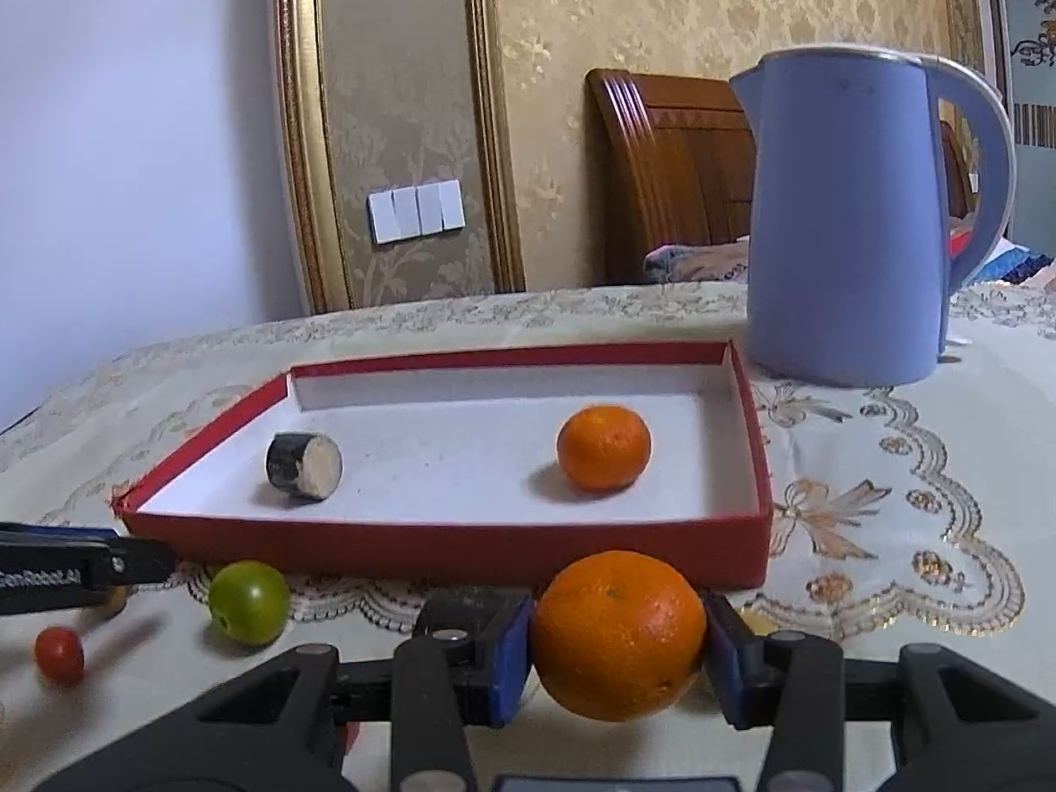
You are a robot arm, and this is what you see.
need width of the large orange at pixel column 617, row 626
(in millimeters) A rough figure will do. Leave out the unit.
35
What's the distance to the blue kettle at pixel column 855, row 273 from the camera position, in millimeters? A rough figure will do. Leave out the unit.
379
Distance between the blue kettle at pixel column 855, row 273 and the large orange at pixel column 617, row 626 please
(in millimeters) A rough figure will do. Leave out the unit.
339
